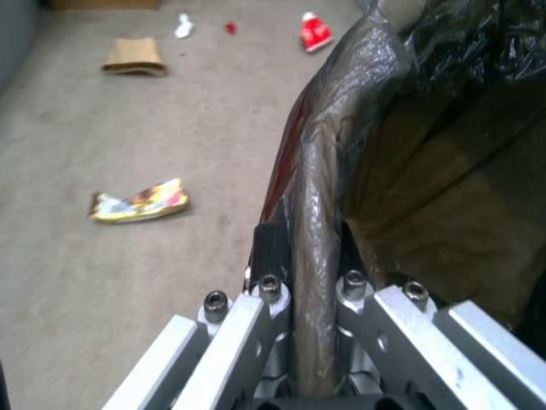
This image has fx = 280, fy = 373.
how far between point (268, 129) and point (195, 235)
[centimeters]

33.0

Figure out the depth difference between point (195, 235) and the closer point (102, 337)
[centimeters]

11.5

does the camera sit more than 16 cm from point (363, 98)

no

Relative to the camera, is point (194, 106) farther off than point (75, 352)?

yes

between point (77, 367) and point (268, 129) which is further from camera

point (268, 129)

